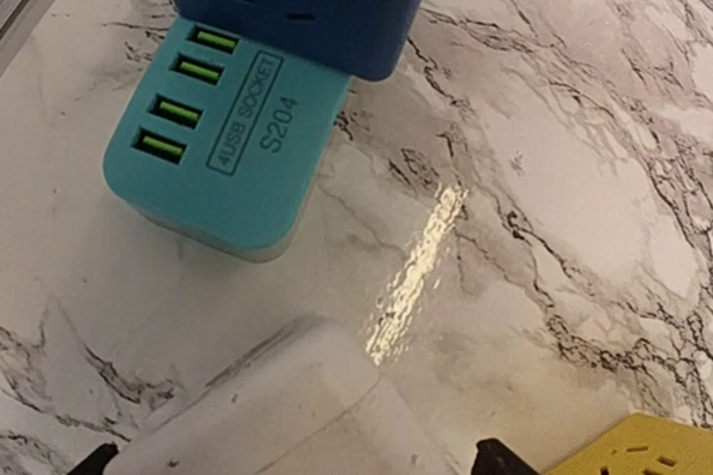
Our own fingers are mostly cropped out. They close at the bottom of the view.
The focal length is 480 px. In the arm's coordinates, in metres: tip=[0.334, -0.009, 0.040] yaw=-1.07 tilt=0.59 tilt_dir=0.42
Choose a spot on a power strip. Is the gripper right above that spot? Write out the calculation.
Power strip: at (219, 141)
Going straight down, the gripper lands at: (299, 472)
Gap right in the image ≈ -0.017 m
Gap up in the image ≈ 0.074 m
Image right, in the arm's axes = (cos(yaw), sin(yaw)) = (cos(-1.07), sin(-1.07)) = (0.480, -0.877)
Image up, in the arm's axes = (-sin(yaw), cos(yaw)) = (0.877, 0.480)
Move = gap right × image right + gap up × image up = -0.017 × (0.480, -0.877) + 0.074 × (0.877, 0.480) = (0.057, 0.050) m
Target = tip + move = (0.334, -0.009) + (0.057, 0.050) = (0.391, 0.041) m
Distance to move = √(0.057² + 0.050²) = 0.076 m
Lined up (within 0.02 m)? 0.076 ≥ 0.02, so no
